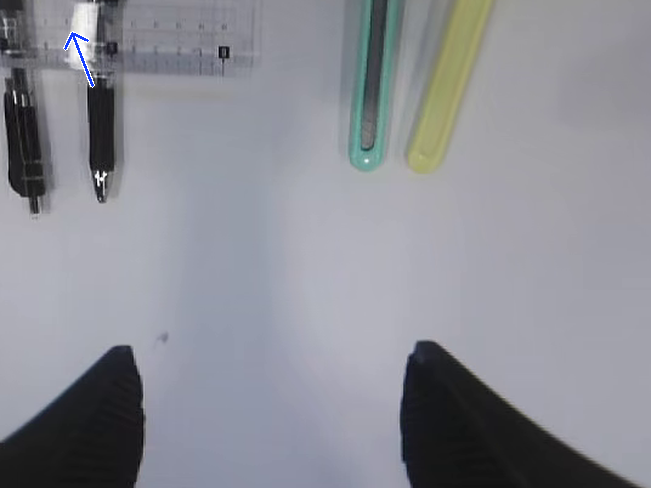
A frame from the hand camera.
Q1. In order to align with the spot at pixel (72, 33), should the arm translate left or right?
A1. Left

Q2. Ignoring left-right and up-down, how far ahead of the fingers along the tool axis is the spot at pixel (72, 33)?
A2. 0.190 metres

